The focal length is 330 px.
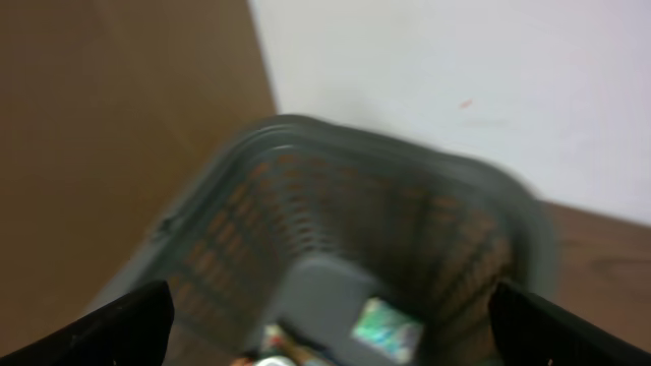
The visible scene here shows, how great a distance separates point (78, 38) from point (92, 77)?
0.119 ft

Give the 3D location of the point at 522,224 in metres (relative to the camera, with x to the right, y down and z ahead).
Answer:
(0.150, 0.031, 0.254)

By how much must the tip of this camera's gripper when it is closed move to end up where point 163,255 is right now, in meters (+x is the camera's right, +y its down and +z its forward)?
(-0.138, 0.027, 0.181)

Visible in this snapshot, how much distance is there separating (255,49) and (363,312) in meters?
0.440

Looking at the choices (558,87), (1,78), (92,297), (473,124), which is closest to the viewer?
(1,78)

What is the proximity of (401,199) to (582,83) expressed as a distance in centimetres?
29.0

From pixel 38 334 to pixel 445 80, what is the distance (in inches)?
22.68

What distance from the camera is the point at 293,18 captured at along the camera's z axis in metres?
0.499

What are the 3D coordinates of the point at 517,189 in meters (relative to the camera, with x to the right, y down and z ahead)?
(0.153, 0.005, 0.266)

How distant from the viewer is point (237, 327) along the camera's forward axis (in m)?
0.409

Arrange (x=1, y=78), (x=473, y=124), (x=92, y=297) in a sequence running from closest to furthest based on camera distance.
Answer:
(x=1, y=78)
(x=92, y=297)
(x=473, y=124)

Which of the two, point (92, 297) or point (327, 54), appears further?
point (327, 54)

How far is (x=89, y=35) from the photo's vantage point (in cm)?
31.4

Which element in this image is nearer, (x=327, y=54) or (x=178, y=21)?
(x=178, y=21)

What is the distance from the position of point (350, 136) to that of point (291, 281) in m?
0.267

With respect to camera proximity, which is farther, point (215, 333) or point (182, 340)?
point (215, 333)

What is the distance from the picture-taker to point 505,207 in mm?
269

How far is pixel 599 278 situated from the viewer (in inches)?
18.98

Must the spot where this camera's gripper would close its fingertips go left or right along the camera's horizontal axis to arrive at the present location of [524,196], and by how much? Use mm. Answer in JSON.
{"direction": "right", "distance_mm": 158}

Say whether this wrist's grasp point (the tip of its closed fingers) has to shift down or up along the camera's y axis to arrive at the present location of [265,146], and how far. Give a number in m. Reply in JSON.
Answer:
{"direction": "up", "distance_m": 0.072}

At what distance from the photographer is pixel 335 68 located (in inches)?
21.16

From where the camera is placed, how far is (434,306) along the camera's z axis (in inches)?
16.80

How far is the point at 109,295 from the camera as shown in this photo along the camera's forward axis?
0.251m

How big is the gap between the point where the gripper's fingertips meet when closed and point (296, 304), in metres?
0.405

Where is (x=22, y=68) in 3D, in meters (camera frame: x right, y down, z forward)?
(-0.256, -0.096, 0.274)

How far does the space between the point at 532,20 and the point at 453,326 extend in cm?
36.6

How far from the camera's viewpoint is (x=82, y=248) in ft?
1.168
